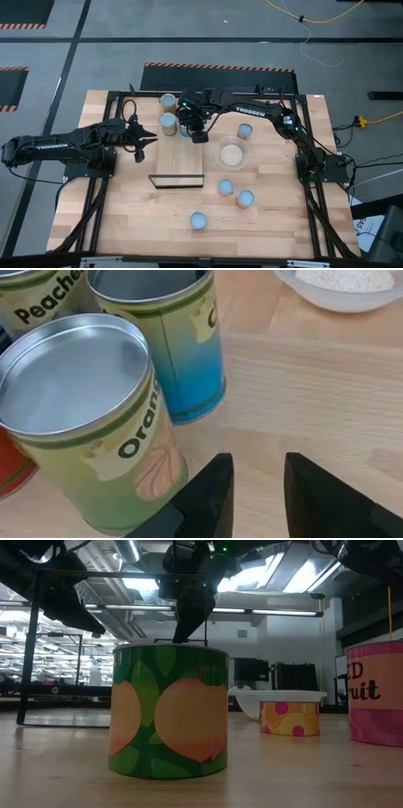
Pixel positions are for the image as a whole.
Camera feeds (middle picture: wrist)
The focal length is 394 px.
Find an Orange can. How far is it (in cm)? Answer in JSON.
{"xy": [91, 425], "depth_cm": 14.0}
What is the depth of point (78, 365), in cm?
16.5
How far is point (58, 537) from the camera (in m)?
0.216
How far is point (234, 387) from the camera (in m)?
0.276
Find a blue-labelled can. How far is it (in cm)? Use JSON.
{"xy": [175, 335], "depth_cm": 20.4}
